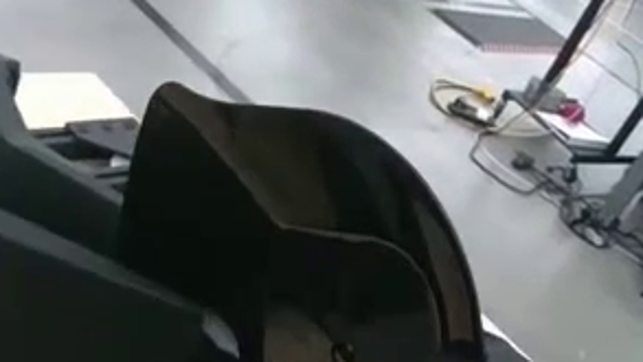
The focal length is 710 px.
distance the surface at (306, 268) to the surface at (328, 36) - 3.575 m
distance from camera to the surface at (31, 31) - 2.780 m
the surface at (102, 343) camera distance - 0.110 m
camera depth of the surface at (53, 75) - 0.669 m
depth order the surface at (306, 268) vs the surface at (615, 345) - farther - the surface at (615, 345)
d(the surface at (371, 218), the surface at (615, 345)) - 2.406 m
measured depth of the surface at (371, 218) - 0.109 m
